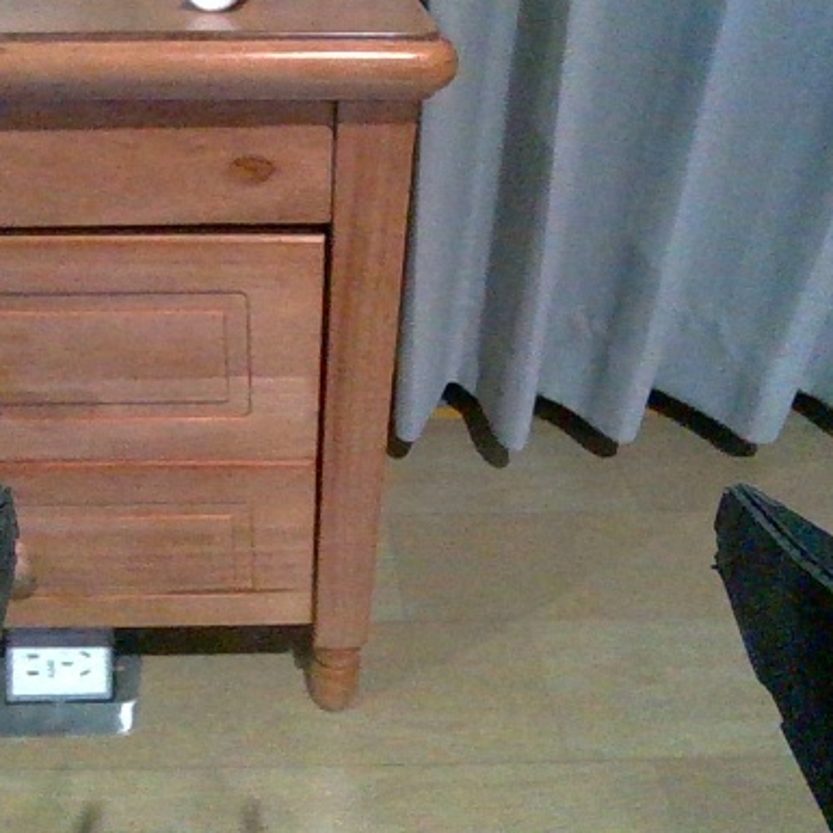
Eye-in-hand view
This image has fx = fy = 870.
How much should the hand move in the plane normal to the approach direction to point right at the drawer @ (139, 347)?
It's 9.2 cm left and 17.8 cm down.

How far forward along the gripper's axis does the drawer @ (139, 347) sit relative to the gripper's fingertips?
About 32.7 cm along the axis.

